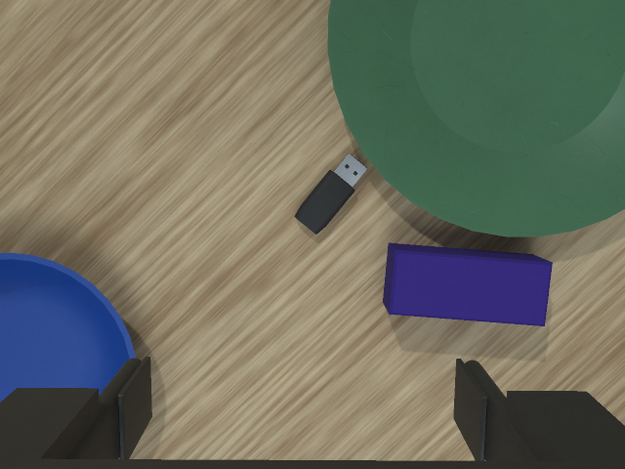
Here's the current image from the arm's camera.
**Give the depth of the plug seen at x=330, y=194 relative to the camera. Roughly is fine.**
The camera sees the plug seen at x=330, y=194 at a depth of 31 cm.

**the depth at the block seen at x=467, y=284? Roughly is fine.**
Looking through the camera, the block seen at x=467, y=284 is about 30 cm away.

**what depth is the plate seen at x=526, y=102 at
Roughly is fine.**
The distance from the camera to the plate seen at x=526, y=102 is 31 cm.

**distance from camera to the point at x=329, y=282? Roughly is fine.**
The camera is separated from the point at x=329, y=282 by 32 cm.

